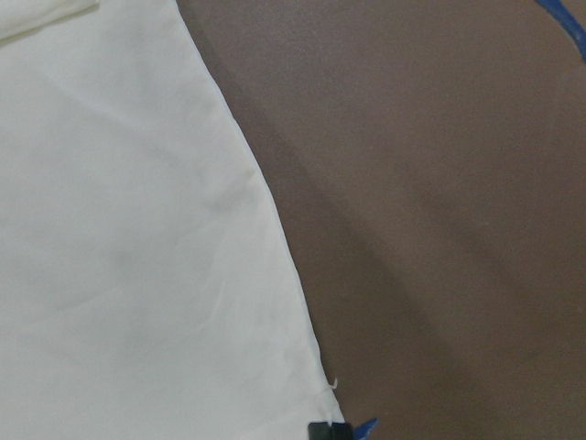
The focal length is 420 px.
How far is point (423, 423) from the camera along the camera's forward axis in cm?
18.6

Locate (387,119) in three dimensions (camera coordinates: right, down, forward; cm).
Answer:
(4.8, -5.0, 21.6)

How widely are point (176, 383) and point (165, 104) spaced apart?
0.480 feet

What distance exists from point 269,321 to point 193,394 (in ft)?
0.165

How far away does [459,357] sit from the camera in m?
0.189

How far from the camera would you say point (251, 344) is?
7.99 inches

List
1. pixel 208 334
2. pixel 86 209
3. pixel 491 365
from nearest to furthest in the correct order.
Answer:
pixel 491 365 → pixel 208 334 → pixel 86 209

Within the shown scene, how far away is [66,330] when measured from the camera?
21.8cm

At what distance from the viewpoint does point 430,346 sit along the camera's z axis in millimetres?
192

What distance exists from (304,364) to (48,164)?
0.581 feet

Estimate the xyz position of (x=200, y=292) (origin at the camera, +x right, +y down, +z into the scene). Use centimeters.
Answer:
(-4.7, 3.7, 21.2)

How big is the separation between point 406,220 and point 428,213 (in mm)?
11

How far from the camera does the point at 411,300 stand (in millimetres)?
197

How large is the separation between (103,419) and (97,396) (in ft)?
0.037

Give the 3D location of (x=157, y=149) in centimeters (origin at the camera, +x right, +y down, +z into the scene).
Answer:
(-7.4, -3.7, 23.0)

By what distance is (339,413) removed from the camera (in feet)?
0.616

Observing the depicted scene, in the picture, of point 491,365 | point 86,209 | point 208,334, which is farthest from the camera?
point 86,209

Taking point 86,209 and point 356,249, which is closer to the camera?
point 356,249

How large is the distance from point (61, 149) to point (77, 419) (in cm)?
14.3

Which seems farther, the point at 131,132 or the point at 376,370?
the point at 131,132

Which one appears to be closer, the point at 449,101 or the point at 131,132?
the point at 449,101

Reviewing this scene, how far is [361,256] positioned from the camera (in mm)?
204

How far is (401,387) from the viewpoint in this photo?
190 millimetres
